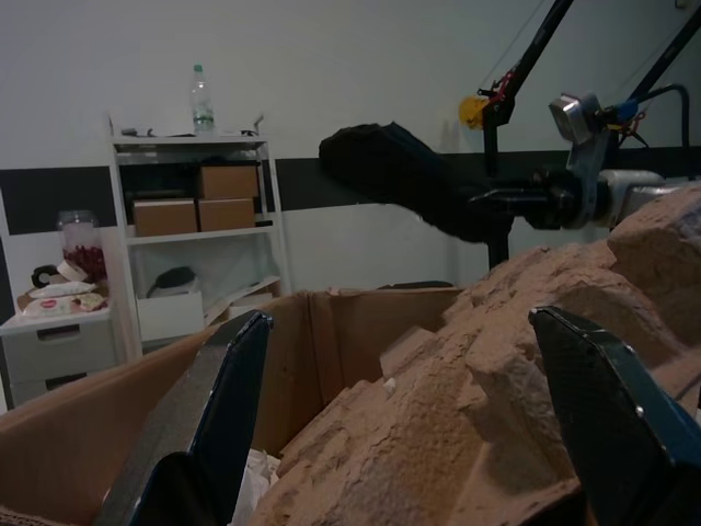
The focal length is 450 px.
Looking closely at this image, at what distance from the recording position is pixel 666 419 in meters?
0.070

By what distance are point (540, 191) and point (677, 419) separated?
360 millimetres

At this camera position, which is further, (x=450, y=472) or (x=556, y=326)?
(x=450, y=472)

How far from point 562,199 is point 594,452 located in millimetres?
345

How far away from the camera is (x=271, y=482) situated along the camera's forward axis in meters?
0.293

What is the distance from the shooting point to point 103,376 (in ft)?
1.101

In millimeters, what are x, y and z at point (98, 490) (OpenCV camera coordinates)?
(-183, 164, 312)

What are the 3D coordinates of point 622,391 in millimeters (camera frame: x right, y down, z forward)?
(46, 23, 76)

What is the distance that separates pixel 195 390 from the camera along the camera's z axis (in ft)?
0.250

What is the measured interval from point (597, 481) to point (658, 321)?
129 mm

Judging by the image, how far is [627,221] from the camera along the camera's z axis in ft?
0.687

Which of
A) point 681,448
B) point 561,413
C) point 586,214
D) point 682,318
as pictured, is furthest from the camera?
point 586,214

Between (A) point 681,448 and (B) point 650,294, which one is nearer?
(A) point 681,448

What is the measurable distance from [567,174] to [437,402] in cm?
27.1

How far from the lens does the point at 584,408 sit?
0.087 meters

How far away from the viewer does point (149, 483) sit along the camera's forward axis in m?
0.061

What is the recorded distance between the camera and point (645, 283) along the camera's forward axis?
0.622 ft

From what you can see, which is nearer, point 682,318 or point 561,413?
point 561,413

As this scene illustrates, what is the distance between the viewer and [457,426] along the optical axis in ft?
0.691

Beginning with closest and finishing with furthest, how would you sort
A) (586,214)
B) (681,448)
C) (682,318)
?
(681,448) < (682,318) < (586,214)

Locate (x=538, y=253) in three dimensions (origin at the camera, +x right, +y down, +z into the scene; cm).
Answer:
(12.2, -0.4, 29.9)

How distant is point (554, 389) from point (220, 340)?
0.075 metres

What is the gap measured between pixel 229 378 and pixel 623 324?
0.554 ft
